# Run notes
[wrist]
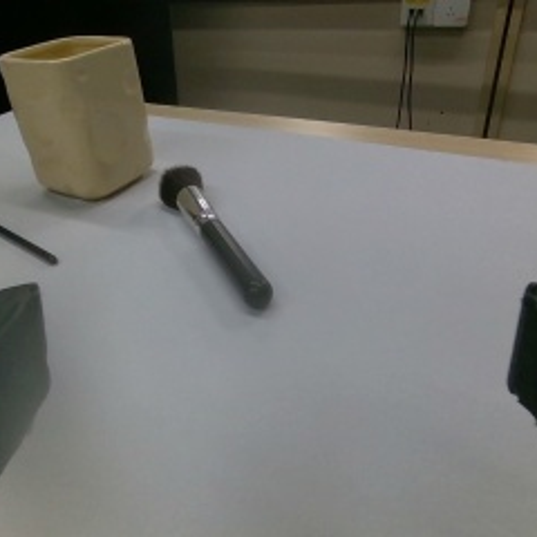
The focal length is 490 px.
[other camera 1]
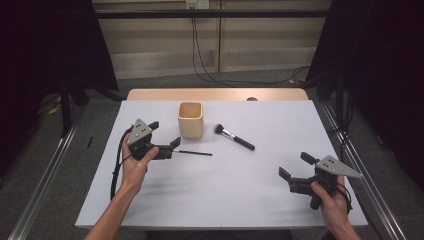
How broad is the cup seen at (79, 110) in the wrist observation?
0.096m
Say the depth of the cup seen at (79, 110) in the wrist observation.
0.347m
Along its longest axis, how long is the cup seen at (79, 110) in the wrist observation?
0.139m
